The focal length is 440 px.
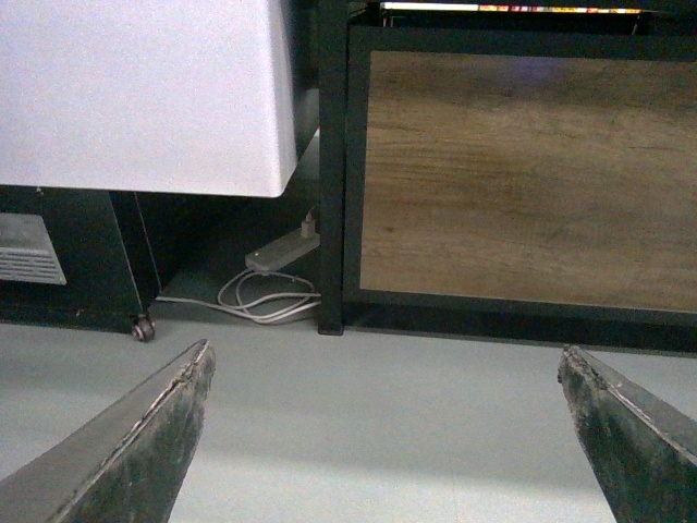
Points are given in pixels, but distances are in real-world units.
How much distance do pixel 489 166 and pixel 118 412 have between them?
677 mm

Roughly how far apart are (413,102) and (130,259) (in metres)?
0.583

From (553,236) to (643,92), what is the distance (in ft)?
0.784

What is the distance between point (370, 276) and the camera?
31.77 inches

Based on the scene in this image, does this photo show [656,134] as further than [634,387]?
Yes

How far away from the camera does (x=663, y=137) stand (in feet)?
2.056

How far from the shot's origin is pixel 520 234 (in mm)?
727

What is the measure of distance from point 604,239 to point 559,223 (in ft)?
0.271

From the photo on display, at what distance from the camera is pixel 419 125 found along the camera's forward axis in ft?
2.142

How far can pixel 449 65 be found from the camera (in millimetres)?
607

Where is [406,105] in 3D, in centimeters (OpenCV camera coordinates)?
(8.7, -23.7, 63.9)

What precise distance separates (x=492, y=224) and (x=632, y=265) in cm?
25.1

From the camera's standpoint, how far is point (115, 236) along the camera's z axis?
0.787 metres

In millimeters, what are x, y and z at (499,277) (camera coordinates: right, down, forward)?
(270, 20, 772)

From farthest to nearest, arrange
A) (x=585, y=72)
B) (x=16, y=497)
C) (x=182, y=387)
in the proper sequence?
(x=585, y=72) → (x=182, y=387) → (x=16, y=497)

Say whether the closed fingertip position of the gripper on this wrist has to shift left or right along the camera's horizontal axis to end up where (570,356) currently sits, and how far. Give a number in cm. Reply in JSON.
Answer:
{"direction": "right", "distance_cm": 4.1}

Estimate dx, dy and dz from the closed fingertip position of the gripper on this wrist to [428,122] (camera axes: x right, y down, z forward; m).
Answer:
(0.112, -0.236, 0.547)

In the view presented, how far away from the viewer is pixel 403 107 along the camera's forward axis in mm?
642

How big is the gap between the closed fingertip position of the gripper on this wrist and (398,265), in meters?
0.690

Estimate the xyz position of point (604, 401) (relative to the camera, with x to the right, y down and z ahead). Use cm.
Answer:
(5.0, 2.7, 8.4)

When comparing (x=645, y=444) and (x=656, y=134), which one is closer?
(x=645, y=444)

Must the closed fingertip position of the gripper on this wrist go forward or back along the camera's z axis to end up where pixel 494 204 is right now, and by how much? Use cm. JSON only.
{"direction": "forward", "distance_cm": 60.2}

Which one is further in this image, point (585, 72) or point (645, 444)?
point (585, 72)

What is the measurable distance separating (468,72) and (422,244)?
0.282 meters

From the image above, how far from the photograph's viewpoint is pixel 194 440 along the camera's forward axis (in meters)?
0.092

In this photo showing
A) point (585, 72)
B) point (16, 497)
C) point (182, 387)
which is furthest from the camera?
point (585, 72)

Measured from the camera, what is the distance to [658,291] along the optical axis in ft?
2.458
